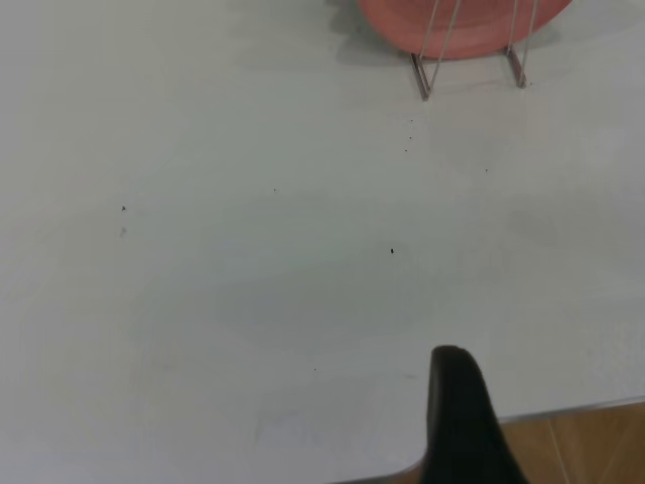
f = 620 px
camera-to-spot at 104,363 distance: 444 mm
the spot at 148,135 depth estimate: 533 mm
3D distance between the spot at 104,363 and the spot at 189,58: 289 mm
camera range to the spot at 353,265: 473 mm
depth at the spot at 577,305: 454 mm
